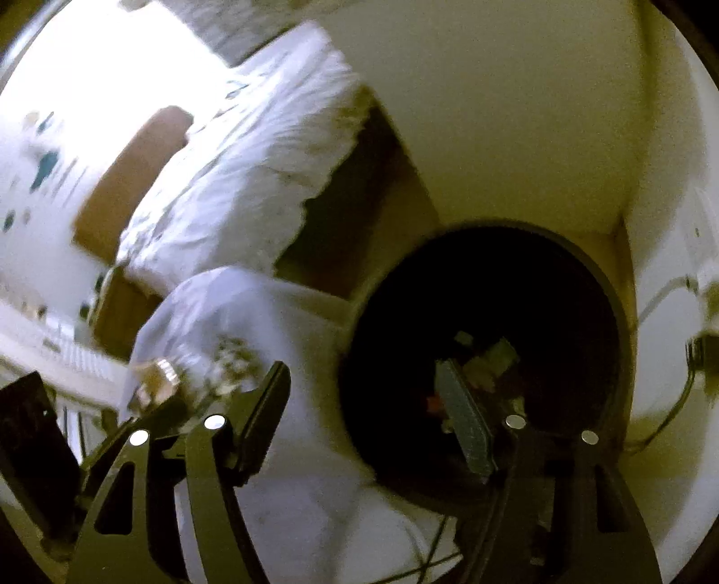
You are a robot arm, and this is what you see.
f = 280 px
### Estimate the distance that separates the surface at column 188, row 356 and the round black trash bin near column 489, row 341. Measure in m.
~0.444 metres

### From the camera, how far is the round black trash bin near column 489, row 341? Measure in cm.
~43.3 centimetres

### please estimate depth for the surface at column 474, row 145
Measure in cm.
~51.6 centimetres

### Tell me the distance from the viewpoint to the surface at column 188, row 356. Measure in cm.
~26.5 centimetres

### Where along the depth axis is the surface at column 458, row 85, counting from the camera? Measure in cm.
~38.3 centimetres

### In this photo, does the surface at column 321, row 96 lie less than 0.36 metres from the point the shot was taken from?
No

